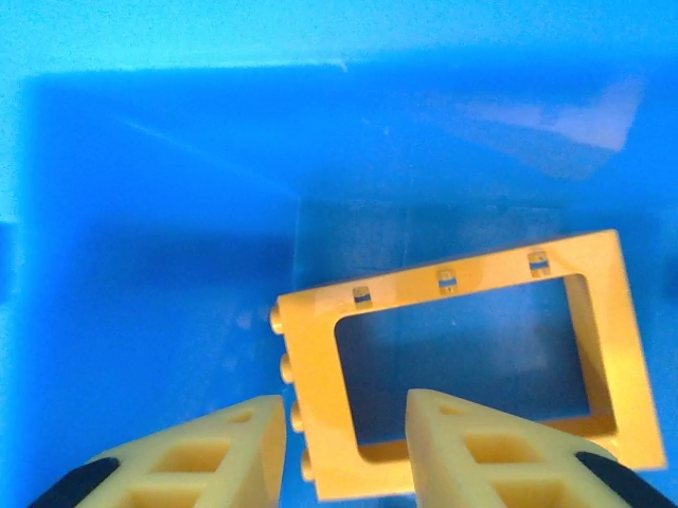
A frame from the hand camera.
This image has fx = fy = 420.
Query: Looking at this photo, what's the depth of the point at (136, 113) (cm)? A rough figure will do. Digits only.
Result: 7
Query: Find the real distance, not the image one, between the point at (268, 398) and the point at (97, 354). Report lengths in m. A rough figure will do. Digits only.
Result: 0.03
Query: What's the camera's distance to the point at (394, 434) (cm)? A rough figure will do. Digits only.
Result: 15
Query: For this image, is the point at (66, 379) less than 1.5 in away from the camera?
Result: no
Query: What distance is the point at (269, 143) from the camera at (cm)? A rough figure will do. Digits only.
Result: 8
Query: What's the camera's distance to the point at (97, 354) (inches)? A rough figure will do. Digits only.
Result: 3
